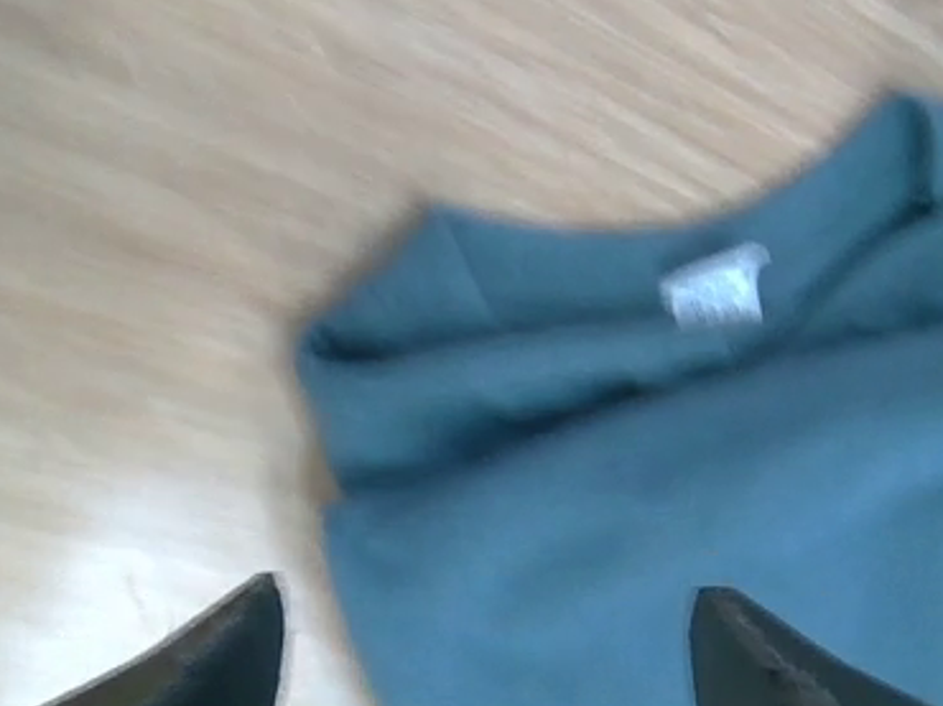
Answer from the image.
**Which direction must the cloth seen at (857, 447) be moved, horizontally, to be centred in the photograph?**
left

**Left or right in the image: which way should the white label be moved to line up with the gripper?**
left

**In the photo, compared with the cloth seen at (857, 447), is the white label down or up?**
up

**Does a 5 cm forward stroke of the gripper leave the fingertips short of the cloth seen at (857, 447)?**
Yes

